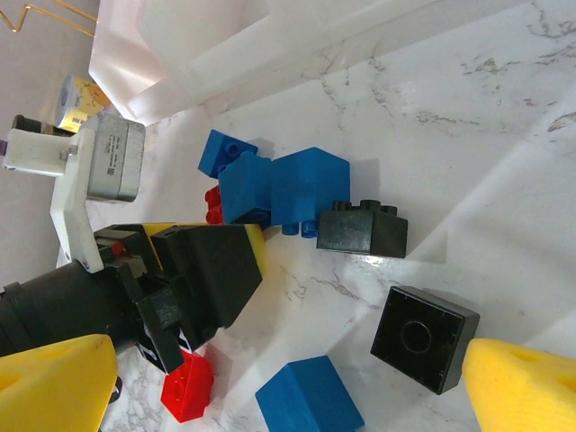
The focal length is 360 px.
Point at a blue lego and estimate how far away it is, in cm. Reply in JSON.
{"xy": [310, 177], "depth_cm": 18.1}
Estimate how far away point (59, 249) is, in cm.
60.2
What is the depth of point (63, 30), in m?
0.644
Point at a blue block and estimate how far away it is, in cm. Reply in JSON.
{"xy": [304, 398], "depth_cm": 16.4}
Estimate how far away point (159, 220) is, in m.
0.361
